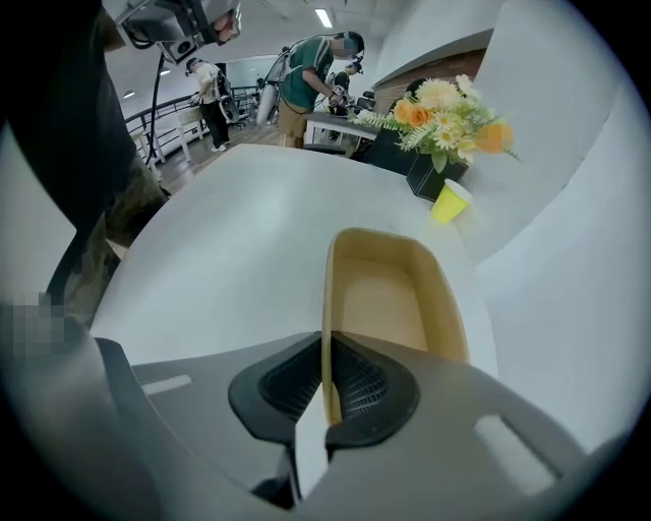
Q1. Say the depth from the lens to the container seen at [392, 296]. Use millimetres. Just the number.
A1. 153

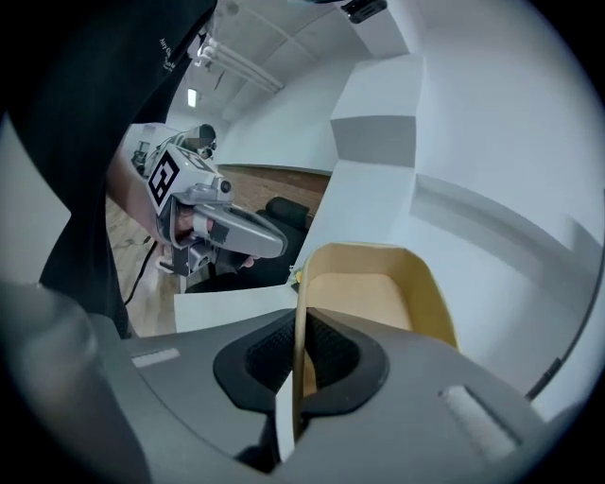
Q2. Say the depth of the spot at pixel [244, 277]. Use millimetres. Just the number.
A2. 1042

